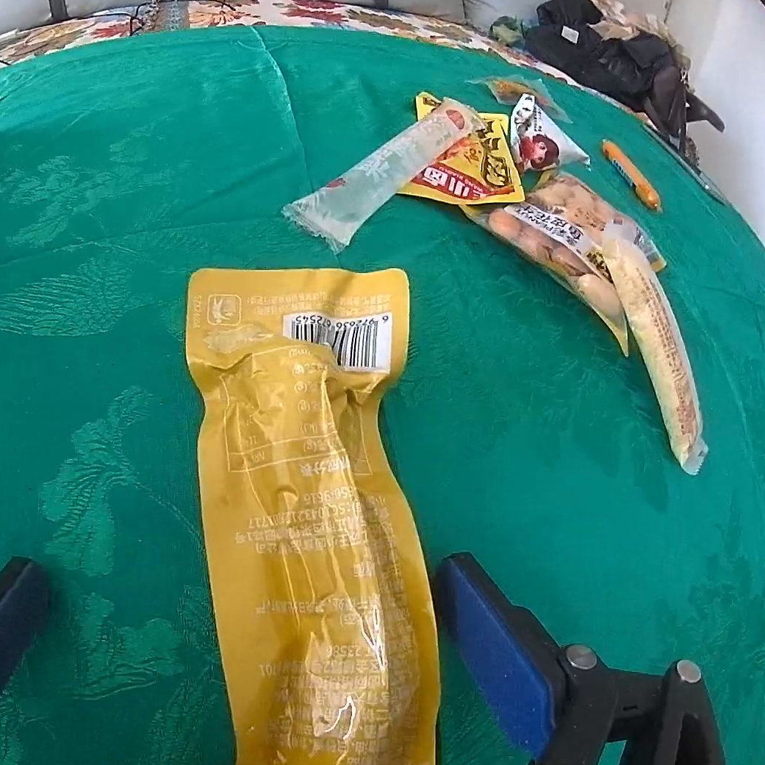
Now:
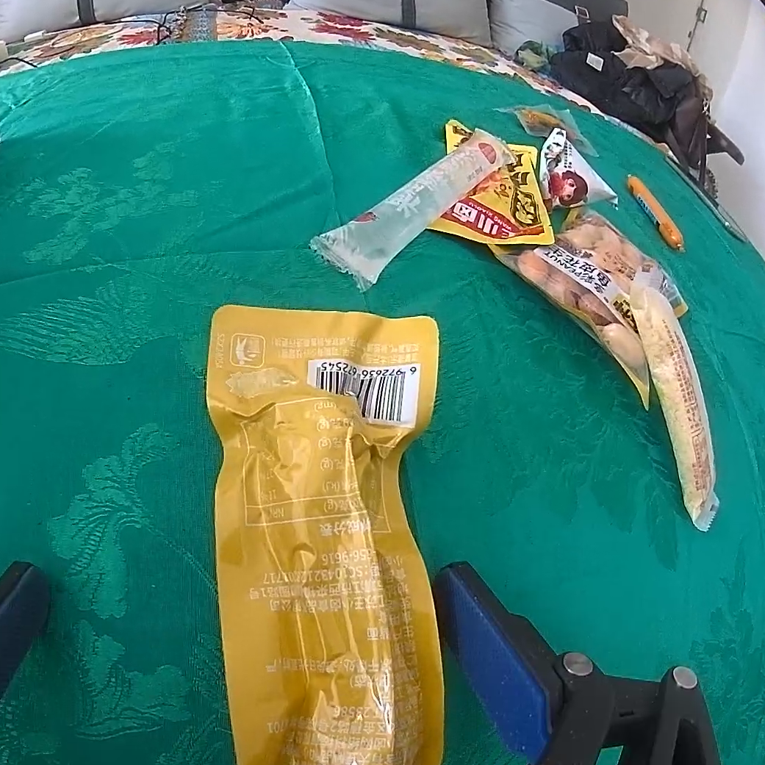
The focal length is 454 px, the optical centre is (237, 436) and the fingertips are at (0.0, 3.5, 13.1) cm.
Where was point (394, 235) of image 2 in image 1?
[364, 199]
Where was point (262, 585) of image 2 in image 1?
[247, 530]
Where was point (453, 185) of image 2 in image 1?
[421, 150]
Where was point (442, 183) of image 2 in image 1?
[410, 148]
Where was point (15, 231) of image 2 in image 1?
out of view
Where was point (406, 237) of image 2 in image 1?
[376, 201]
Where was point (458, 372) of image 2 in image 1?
[434, 325]
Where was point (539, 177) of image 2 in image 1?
[510, 142]
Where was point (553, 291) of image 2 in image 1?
[525, 246]
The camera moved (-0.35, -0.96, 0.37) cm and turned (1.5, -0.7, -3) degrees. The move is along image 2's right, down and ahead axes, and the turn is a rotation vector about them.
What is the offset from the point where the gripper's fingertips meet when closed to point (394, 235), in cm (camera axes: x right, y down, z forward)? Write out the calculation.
Match in image 1: (364, 199)
Lens distortion: too large to triangulate
Estimated depth ≈ 15.9 cm
Right of the camera ≈ 6.2 cm
Down from the camera ≈ -7.9 cm
From the fingertips = (right, down, depth) − fingertips = (6.2, -7.9, 15.9) − (0.0, 3.5, 13.1) = (6.2, -11.4, 2.8) cm
Between the fingers? no
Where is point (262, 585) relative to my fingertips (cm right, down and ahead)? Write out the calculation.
Match in image 1: (247, 530)
Lens distortion: too large to triangulate
Estimated depth ≈ 9.5 cm
Right of the camera = (x − centre x) × depth ÷ focal length = (262 − 237) × 9.5 ÷ 454 = 0.5 cm
Down from the camera = (y − centre y) × depth ÷ focal length = (585 − 436) × 9.5 ÷ 454 = 3.1 cm
From the fingertips = (right, down, depth) − fingertips = (0.5, 3.1, 9.5) − (0.0, 3.5, 13.1) = (0.5, -0.4, -3.6) cm
Between the fingers? maybe
